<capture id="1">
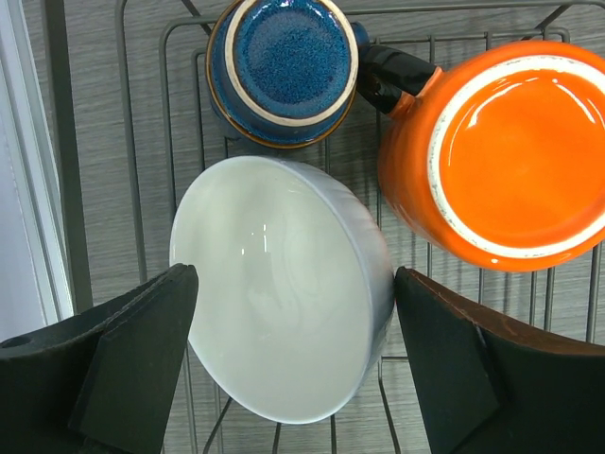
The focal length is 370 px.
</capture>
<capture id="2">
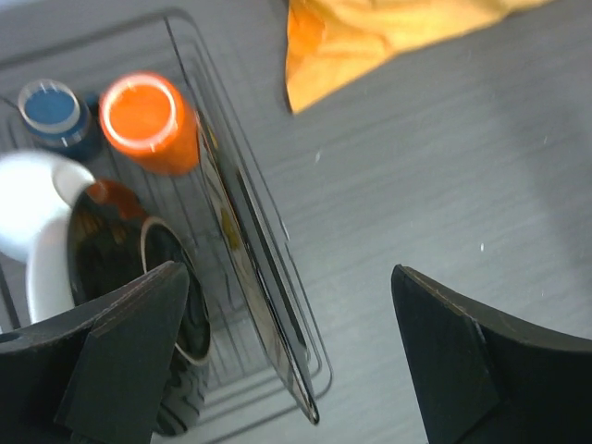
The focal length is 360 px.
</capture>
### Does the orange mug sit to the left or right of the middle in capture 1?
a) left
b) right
b

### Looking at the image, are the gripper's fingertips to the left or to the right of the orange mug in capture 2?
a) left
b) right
b

